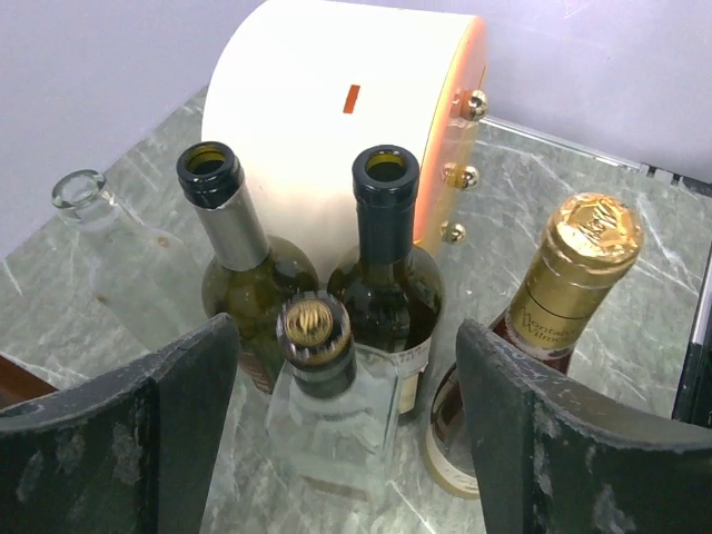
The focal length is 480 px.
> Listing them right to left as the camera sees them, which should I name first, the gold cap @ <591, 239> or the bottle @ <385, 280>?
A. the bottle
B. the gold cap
B
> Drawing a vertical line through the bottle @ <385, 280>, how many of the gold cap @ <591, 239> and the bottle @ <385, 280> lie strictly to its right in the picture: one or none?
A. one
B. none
A
